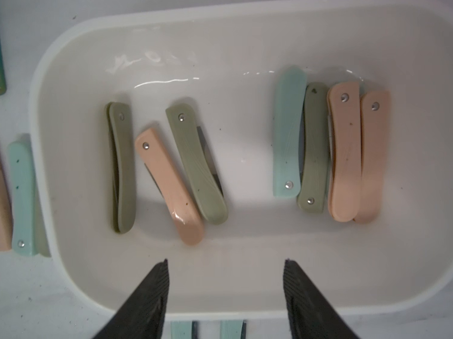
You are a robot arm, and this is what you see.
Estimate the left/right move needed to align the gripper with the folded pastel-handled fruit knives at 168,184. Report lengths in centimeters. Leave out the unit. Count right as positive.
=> -4.9
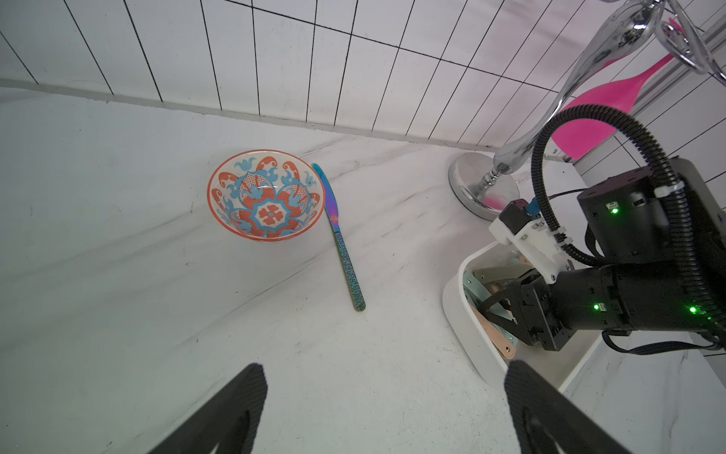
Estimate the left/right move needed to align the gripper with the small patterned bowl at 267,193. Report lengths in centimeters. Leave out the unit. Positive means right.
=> -14.2
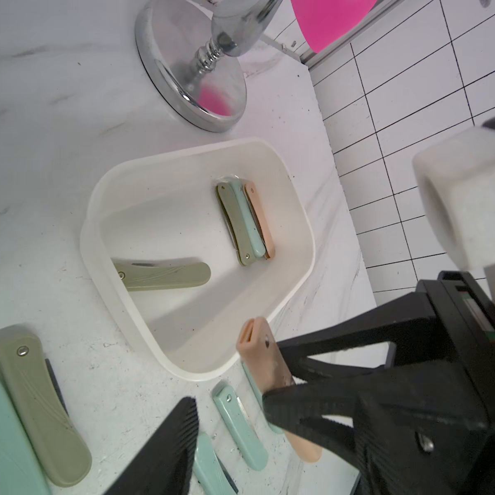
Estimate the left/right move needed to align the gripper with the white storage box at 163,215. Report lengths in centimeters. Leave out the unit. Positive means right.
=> -10.3
